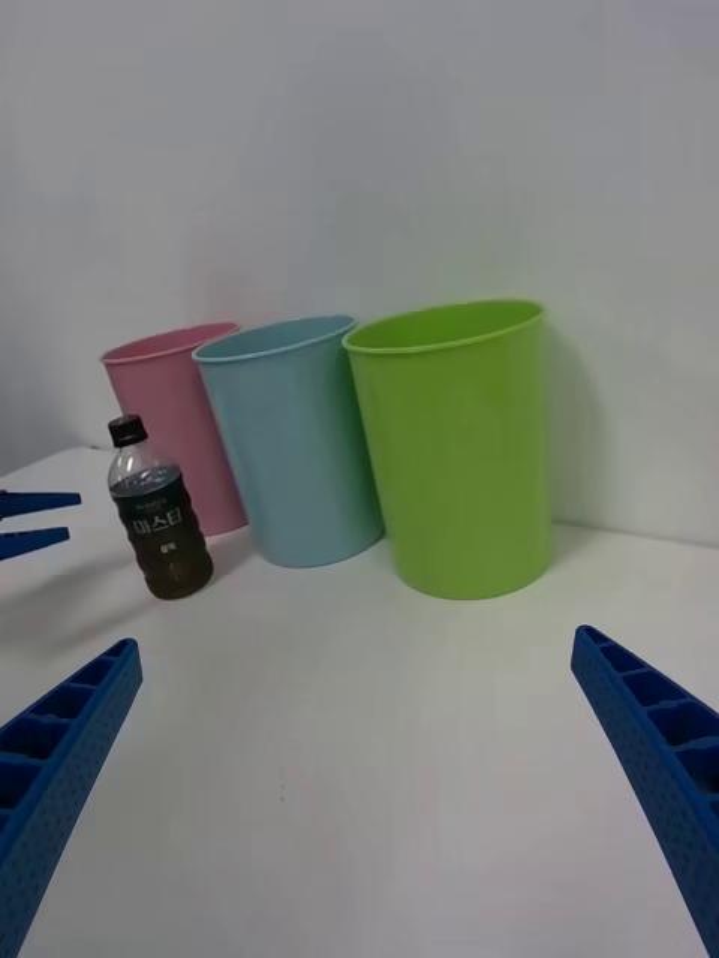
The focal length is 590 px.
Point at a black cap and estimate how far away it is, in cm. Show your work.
Position in the image: (123, 430)
Edges: (110, 436), (143, 425)
Size in pixels = sqrt((143 - 110)^2 + (436 - 425)^2) = 35 px
Actual size: about 3.0 cm
Distance from the camera = focal length * actual size / size in pixels = 590 * 3.0 / 35 = 50.6 cm
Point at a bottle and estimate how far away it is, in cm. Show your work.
Position in the image: (153, 500)
Edges: (122, 416), (184, 594)
Size in pixels = sqrt((184 - 122)^2 + (594 - 416)^2) = 188 px
Actual size: about 18.4 cm
Distance from the camera = focal length * actual size / size in pixels = 590 * 18.4 / 188 = 57.7 cm
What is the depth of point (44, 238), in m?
0.888
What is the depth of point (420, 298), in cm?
56.4
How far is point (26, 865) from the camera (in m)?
0.094
